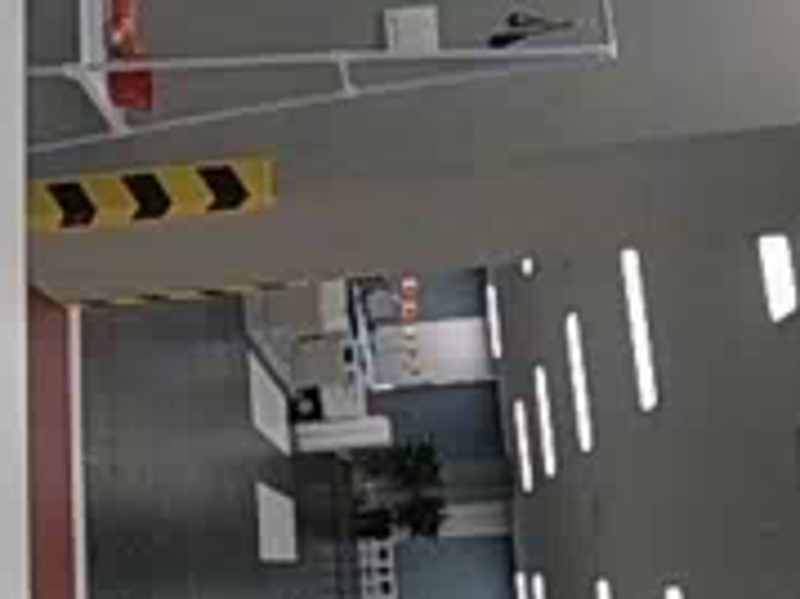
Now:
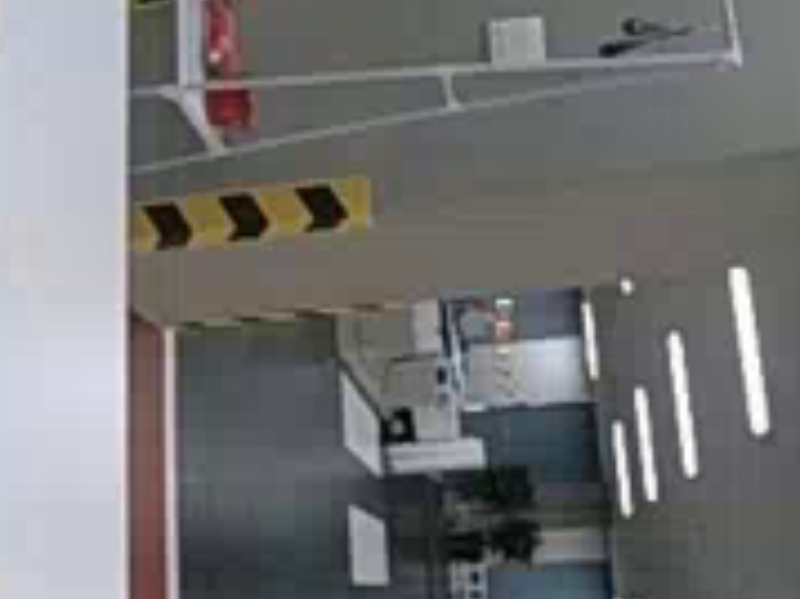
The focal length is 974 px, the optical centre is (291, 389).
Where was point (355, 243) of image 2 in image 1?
[257, 223]
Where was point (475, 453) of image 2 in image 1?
[383, 431]
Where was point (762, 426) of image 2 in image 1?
[649, 403]
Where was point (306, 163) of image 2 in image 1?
[207, 144]
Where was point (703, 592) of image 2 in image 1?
[598, 561]
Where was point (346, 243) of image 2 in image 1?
[248, 223]
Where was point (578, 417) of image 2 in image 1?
[482, 396]
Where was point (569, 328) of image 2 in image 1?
[474, 308]
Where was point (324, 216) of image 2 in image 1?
[225, 197]
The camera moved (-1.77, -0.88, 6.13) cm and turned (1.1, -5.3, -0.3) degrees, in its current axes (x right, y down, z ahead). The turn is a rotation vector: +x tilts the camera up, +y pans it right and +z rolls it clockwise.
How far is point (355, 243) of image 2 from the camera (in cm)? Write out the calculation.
Same point in image 1: (257, 223)
Lens distortion: small
Corrected for the turn = (257, 223) rotated by (-1.1, 5.3, 0.3) degrees = (348, 242)
Disparity in x = 348 - 355 = -7 px, too small to triangulate
Estimated depth ≈ 243.0 cm
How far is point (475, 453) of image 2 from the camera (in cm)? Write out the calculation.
Same point in image 1: (383, 431)
Lens distortion: small
Corrected for the turn = (383, 431) rotated by (-1.1, 5.3, 0.3) degrees = (475, 451)
Disparity in y = 451 - 453 = -2 px, too small to triangulate
Estimated depth ≈ 939.0 cm
